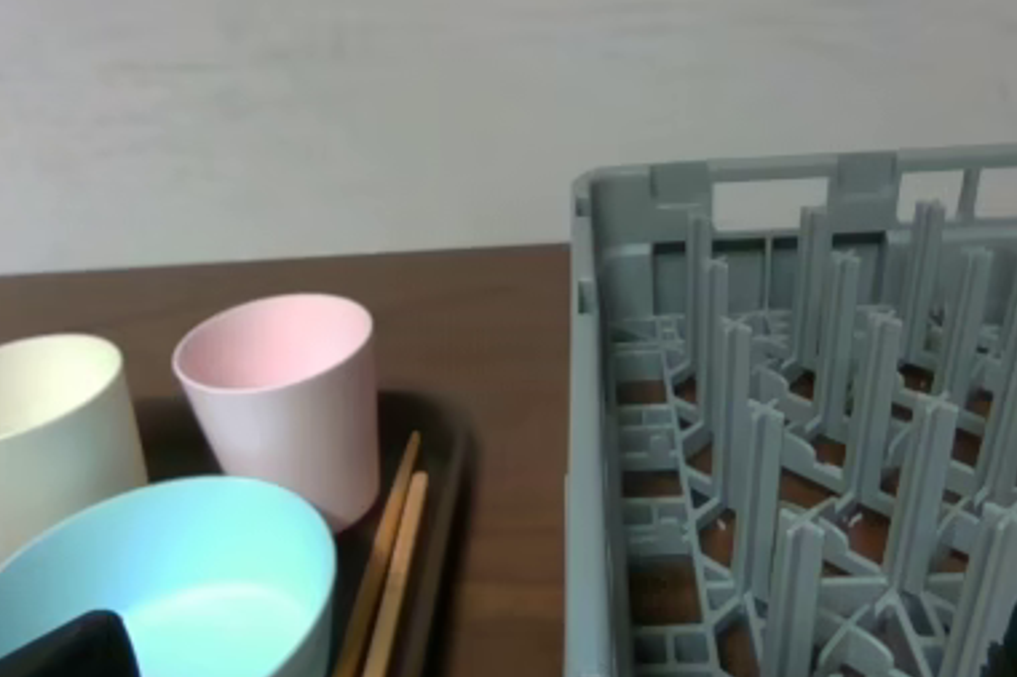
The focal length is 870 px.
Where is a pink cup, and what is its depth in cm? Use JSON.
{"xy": [274, 359], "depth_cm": 37.6}
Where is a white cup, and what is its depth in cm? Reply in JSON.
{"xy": [36, 474], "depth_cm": 30.8}
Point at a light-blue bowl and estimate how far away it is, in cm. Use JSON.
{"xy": [202, 555], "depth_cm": 33.5}
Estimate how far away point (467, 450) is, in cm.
41.3
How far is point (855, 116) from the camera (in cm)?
57.4
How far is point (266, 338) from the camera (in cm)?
37.3
